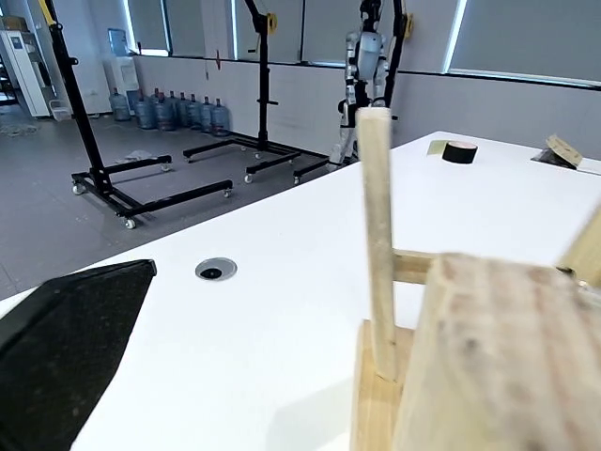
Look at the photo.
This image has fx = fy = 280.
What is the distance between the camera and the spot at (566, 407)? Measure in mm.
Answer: 69mm.
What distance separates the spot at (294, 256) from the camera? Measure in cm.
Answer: 45.2cm.
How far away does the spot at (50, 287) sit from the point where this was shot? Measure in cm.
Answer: 6.1cm.
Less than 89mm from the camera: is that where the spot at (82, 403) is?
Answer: Yes.
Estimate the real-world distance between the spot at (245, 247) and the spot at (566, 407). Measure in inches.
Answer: 16.8in.
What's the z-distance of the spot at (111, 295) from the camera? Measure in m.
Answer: 0.073m.
